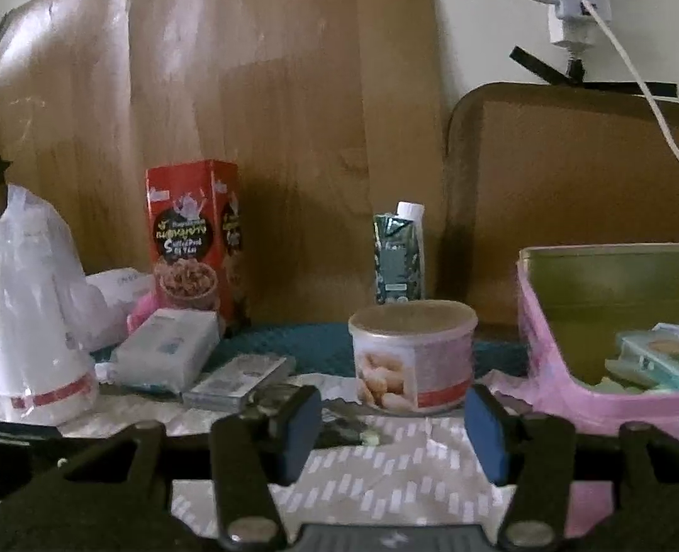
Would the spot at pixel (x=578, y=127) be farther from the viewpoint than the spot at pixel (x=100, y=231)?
no
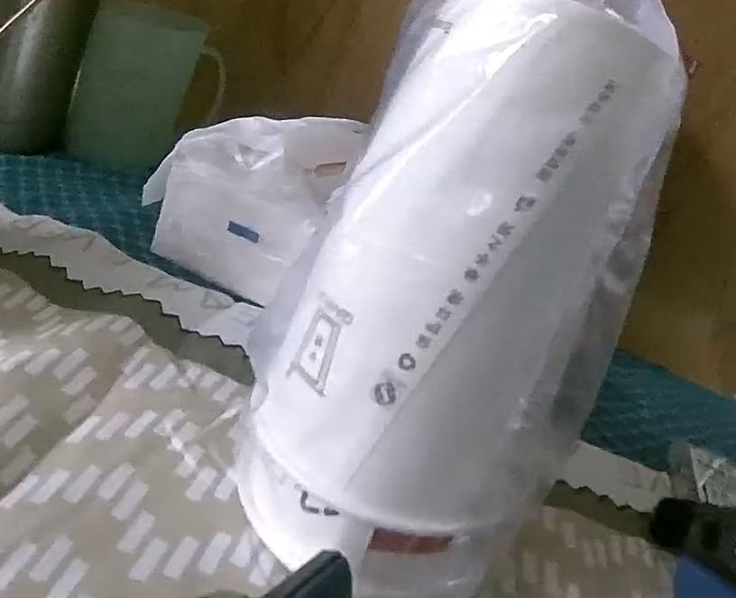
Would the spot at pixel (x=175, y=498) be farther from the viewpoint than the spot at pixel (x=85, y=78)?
no
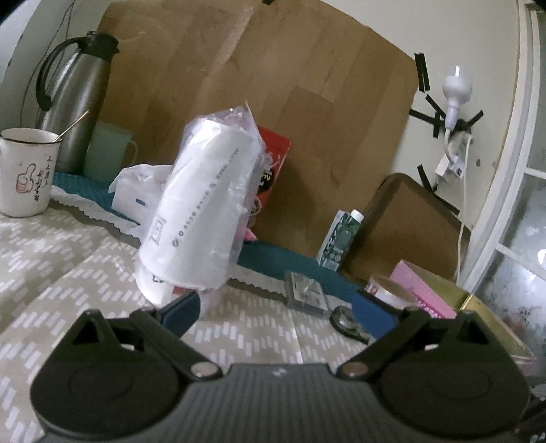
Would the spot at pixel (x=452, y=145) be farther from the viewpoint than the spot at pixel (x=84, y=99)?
yes
